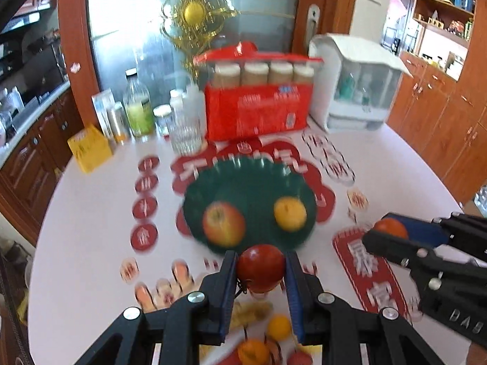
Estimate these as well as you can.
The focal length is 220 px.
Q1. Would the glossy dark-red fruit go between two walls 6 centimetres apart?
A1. Yes

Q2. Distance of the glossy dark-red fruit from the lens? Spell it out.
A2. Eleven centimetres

